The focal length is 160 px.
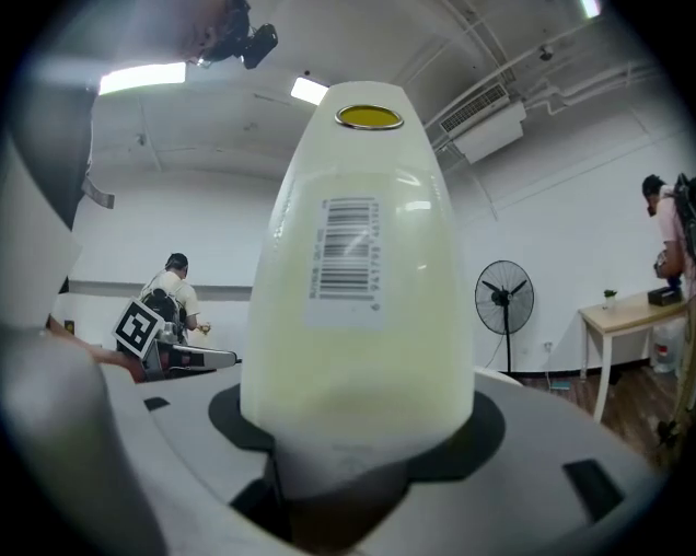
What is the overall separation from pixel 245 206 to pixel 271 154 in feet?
2.435

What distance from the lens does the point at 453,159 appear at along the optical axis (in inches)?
77.27

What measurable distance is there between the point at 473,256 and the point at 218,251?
3.189 m

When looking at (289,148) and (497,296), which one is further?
(289,148)

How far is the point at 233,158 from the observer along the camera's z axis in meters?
1.557

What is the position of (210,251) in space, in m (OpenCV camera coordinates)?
(-1.546, -0.300, 1.542)

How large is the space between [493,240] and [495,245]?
78mm

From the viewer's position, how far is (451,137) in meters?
1.397

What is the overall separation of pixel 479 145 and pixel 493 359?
2699mm

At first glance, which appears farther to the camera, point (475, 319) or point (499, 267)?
point (475, 319)

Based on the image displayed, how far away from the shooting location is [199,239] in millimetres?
1486

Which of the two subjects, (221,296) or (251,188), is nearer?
(221,296)

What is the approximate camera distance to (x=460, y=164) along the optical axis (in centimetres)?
192.6

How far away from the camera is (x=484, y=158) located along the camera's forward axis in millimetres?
1612

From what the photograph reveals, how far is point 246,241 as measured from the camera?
1.783 metres

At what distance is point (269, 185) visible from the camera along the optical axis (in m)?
2.053

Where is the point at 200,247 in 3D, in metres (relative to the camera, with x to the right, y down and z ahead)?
(-1.649, -0.335, 1.482)
